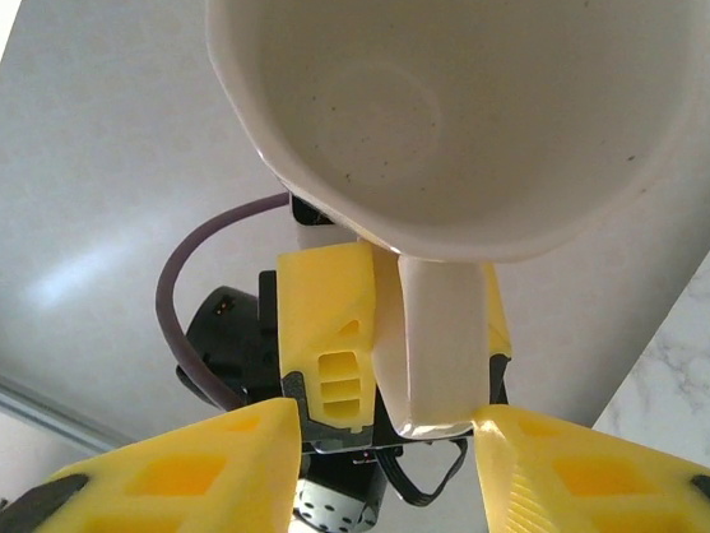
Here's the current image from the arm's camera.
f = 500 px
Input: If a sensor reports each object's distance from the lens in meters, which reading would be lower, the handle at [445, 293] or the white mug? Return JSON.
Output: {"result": "the handle"}
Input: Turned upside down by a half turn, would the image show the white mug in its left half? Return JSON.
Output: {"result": "yes"}
